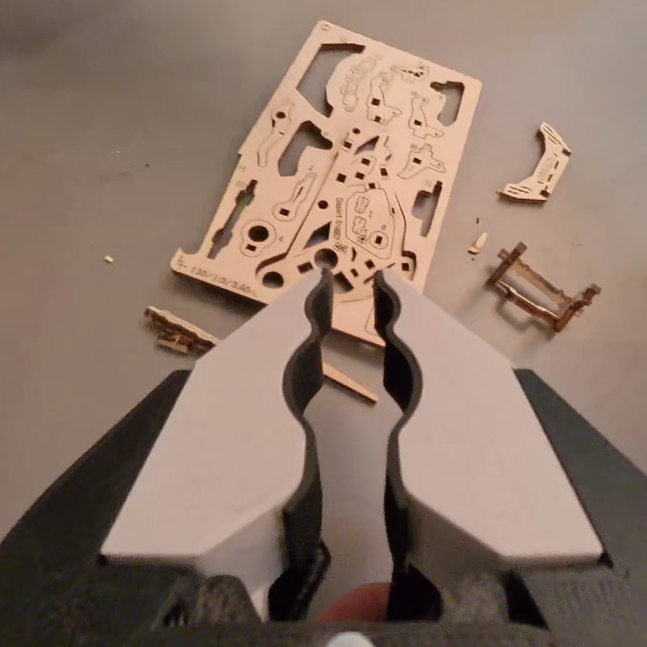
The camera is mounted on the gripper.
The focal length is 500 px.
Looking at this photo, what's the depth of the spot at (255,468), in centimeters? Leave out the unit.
7.6

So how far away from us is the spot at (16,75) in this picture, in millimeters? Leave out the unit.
221

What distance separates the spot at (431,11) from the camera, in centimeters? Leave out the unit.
27.8

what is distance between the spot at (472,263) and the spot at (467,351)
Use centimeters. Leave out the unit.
12.1

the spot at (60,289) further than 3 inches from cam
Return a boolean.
True

